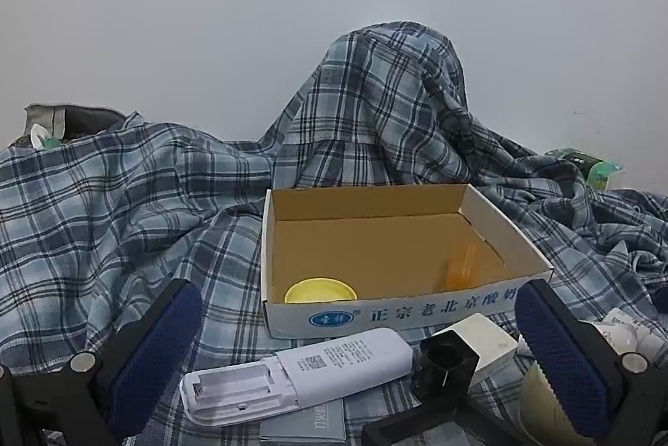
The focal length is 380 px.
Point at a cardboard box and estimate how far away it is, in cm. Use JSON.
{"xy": [385, 240], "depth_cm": 39.9}
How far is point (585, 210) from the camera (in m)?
0.411
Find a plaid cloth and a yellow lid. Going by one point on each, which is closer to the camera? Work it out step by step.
Plaid cloth: at (68, 240), depth ≈ 26.3 cm
Yellow lid: at (314, 290), depth ≈ 29.7 cm
Comparison: 26.3 < 29.7
Answer: plaid cloth
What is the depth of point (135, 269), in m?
0.286
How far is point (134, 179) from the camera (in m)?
0.352
